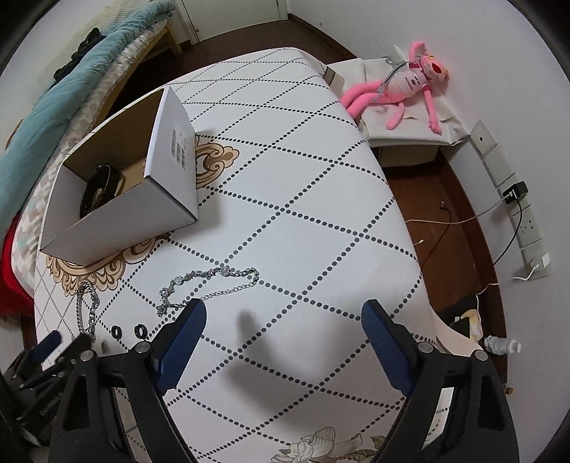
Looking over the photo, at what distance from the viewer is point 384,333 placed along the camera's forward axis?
0.083 metres

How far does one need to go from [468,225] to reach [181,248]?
2.540ft

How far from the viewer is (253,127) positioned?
0.659 ft

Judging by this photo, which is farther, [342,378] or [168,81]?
[168,81]

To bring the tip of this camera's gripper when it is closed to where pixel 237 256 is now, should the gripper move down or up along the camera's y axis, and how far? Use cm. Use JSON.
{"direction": "up", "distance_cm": 2.6}

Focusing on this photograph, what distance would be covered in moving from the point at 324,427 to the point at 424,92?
76.0cm

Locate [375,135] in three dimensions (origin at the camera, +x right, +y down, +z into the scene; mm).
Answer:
(228, -263, 464)

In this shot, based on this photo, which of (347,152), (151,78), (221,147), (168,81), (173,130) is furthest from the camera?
(151,78)

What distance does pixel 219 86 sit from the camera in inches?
9.37

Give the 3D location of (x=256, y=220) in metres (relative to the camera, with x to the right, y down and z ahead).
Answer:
(-0.021, -0.017, 0.169)

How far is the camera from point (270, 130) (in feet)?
0.644

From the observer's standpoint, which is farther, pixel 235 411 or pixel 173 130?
pixel 173 130

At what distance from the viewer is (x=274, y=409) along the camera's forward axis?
0.125 metres

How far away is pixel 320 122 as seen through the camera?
0.192m

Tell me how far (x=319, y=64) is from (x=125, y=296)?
454 millimetres

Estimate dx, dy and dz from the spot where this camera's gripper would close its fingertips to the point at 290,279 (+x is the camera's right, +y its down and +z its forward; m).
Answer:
(0.004, -0.011, 0.024)

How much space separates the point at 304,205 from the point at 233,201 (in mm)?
58

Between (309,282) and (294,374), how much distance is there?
0.219ft

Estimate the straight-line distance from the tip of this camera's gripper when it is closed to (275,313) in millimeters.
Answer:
23

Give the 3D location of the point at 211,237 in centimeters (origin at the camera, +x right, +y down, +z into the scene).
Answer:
(-5.7, -0.4, 17.0)

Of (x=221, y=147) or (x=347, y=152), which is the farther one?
(x=221, y=147)

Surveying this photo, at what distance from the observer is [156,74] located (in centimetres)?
115.8

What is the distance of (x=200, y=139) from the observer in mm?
207

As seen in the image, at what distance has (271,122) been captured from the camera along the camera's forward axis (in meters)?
0.200

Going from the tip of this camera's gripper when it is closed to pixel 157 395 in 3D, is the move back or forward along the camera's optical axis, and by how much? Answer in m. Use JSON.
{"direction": "back", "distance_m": 0.082}

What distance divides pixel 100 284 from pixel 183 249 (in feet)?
0.392

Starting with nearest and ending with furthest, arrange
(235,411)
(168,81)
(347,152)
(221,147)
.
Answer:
(235,411)
(347,152)
(221,147)
(168,81)
